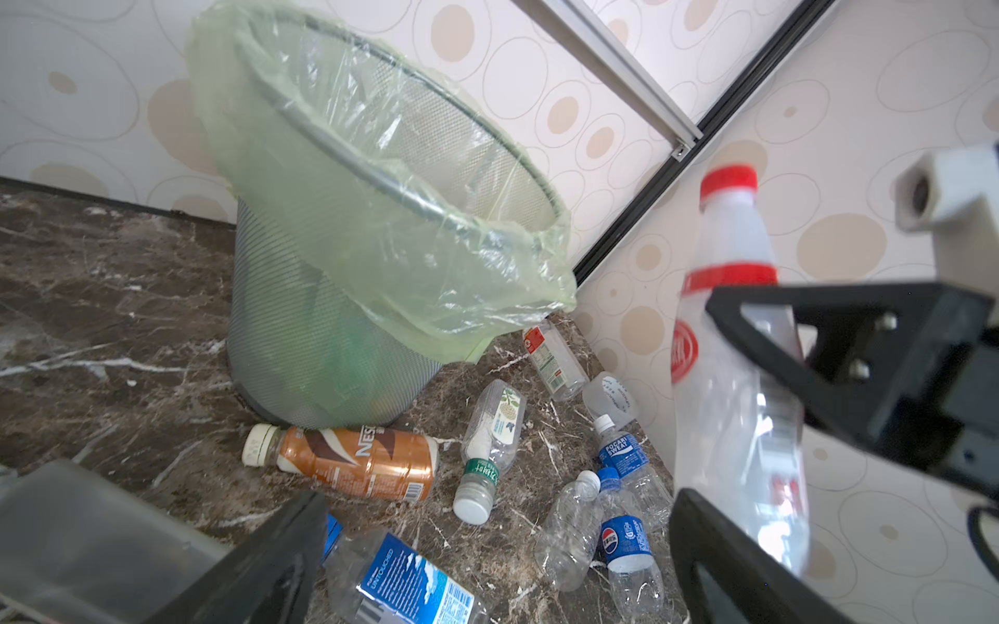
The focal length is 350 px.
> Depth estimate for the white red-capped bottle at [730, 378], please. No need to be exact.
around 17 cm
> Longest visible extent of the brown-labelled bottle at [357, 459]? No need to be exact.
around 17 cm
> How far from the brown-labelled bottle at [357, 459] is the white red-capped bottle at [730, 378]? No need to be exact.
around 29 cm
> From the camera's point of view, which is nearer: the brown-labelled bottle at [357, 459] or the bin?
the bin
